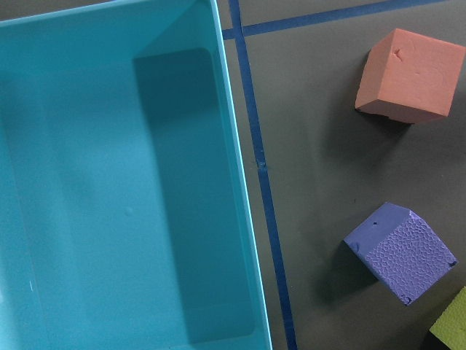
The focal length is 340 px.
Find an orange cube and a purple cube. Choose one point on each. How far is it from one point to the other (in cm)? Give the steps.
Orange cube: pixel (412, 73), depth ≈ 28.5 cm
Purple cube: pixel (400, 251), depth ≈ 29.6 cm
Gap across the image ≈ 15.3 cm
Depth gap = 29.6 − 28.5 = 1.1 cm
Straight-line distance = √(gap across the image² + depth gap²) = √(15.3² + 1.1²) = 15.3 cm
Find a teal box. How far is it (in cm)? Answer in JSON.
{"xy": [124, 182], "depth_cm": 34.6}
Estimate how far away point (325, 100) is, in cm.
34.3
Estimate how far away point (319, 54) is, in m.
0.340
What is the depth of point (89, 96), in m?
0.340
